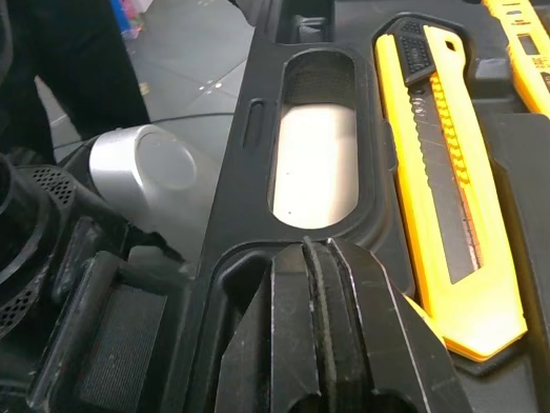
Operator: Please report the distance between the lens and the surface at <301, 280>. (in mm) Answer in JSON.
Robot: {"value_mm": 72}
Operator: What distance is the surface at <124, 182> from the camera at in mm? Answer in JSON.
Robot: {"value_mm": 310}
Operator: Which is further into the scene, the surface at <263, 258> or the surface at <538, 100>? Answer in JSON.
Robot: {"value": "surface at <538, 100>"}
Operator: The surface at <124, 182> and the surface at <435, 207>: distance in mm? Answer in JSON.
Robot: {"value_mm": 253}
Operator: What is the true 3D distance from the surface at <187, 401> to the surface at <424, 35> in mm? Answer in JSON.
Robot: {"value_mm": 155}
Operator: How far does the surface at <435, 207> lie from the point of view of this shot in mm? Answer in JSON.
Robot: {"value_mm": 111}
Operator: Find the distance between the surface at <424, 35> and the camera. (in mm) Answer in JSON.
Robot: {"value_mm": 162}
